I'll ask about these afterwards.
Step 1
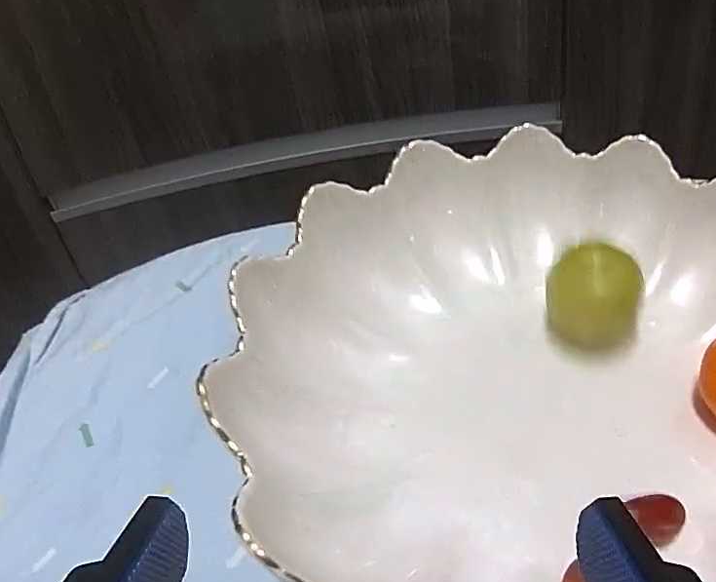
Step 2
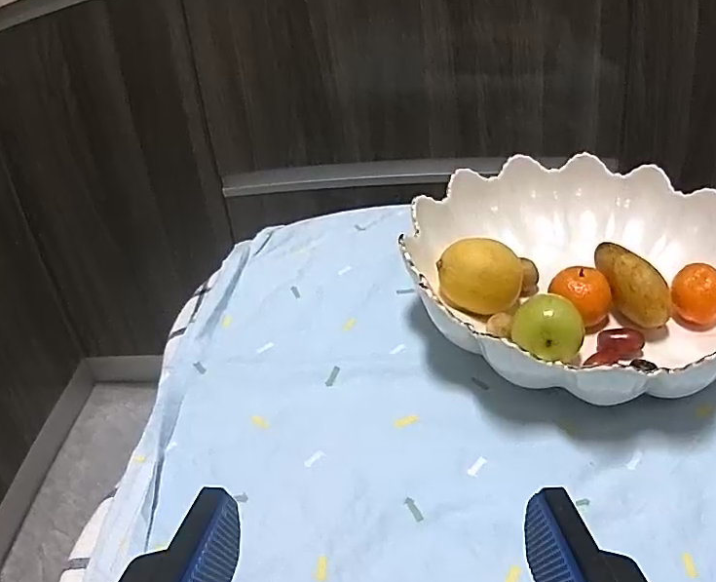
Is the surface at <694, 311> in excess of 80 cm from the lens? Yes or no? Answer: No.
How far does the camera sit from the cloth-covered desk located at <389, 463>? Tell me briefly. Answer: Estimated at 33.3 cm.
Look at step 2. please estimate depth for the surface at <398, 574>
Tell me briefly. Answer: Looks like 27.1 cm.
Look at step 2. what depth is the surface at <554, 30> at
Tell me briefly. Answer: 69.1 cm.
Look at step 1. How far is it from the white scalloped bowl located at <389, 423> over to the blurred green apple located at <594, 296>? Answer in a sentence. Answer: I'd say 11.0 cm.
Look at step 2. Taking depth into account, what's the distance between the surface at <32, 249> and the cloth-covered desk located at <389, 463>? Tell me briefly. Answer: Roughly 87.0 cm in a straight line.
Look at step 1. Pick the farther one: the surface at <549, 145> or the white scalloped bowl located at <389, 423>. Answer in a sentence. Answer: The surface at <549, 145> lies farther out.
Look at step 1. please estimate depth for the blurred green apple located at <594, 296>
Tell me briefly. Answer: 25.7 cm.
